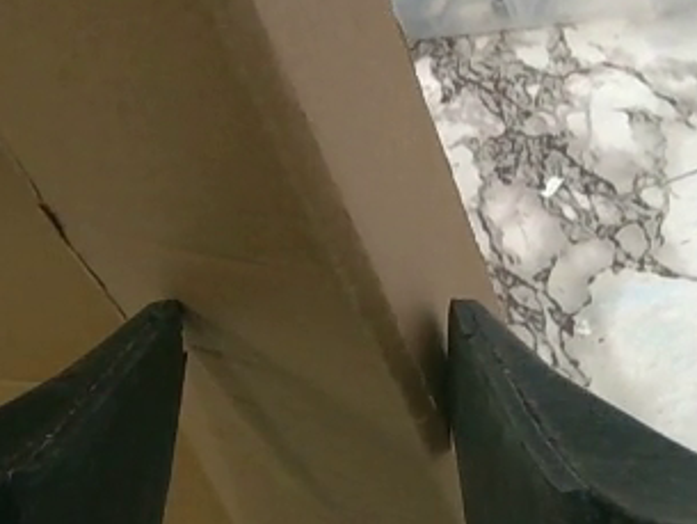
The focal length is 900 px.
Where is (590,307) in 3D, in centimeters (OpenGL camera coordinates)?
(6.5, -1.2, -24.2)

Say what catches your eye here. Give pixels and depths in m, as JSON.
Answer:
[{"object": "narrow cardboard panel", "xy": [295, 104], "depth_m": 0.113}]

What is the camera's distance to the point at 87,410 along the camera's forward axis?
0.097 meters

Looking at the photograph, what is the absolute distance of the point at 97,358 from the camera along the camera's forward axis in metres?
0.115

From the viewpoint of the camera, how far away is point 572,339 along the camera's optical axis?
238 millimetres

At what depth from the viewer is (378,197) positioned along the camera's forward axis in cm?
13.3

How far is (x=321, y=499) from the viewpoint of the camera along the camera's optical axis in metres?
0.166

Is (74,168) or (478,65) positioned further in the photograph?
(478,65)

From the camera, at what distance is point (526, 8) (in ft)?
1.065

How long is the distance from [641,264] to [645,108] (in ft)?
0.208

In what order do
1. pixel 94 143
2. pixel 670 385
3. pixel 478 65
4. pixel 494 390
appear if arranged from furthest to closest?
1. pixel 478 65
2. pixel 670 385
3. pixel 94 143
4. pixel 494 390

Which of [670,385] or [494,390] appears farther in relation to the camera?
[670,385]

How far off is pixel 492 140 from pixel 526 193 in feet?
0.102

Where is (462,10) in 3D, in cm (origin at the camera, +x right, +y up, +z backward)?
(4.4, 9.6, -33.6)

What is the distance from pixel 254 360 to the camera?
0.477ft

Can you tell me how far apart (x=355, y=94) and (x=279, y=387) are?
0.050 m

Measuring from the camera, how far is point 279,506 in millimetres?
173
